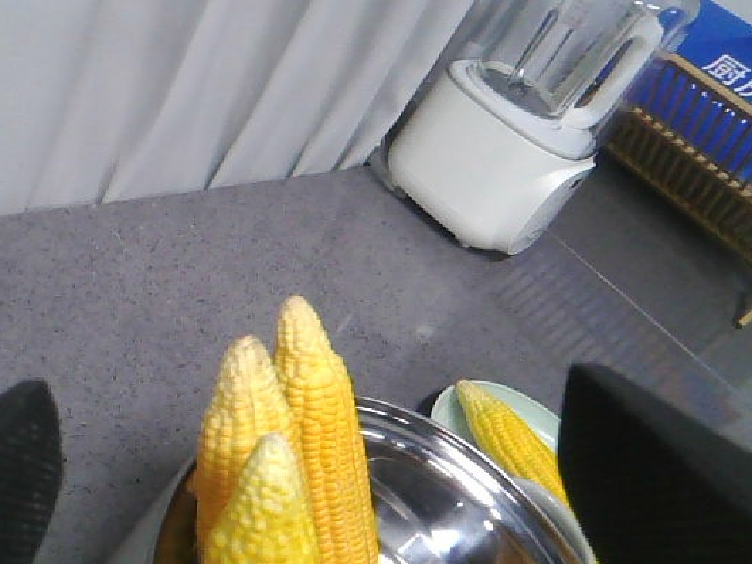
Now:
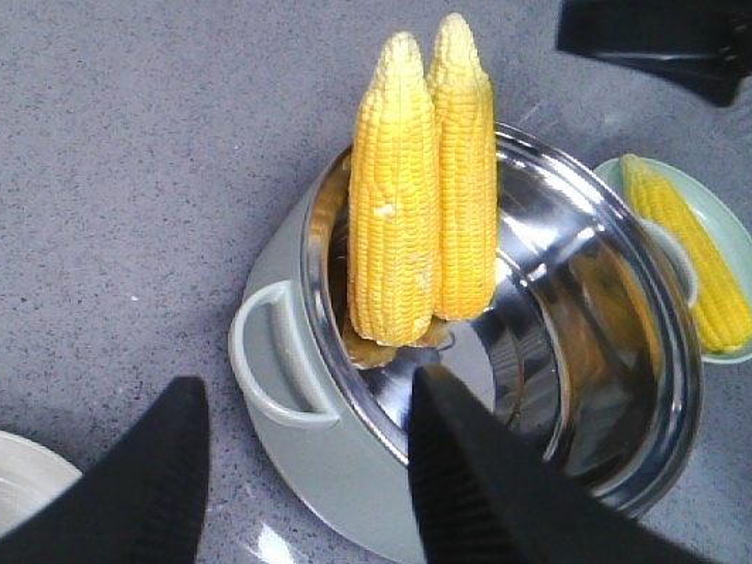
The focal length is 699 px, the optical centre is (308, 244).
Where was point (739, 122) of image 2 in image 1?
[539, 325]
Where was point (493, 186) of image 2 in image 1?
[366, 486]
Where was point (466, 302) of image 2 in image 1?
out of view
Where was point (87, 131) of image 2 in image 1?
out of view
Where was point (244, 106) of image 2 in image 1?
hidden
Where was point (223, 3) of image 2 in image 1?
[3, 271]
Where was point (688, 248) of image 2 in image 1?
[546, 478]
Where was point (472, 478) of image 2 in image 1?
on the gripper
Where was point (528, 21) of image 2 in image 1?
[336, 251]
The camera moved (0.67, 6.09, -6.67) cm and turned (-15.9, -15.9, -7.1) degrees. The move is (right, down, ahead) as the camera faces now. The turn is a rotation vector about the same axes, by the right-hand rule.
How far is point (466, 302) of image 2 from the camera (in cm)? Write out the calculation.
In image 1: out of view, so can't triangulate
Depth by eye ~ 42.5 cm
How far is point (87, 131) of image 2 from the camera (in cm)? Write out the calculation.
In image 1: out of view, so can't triangulate
Depth by eye ~ 49.8 cm
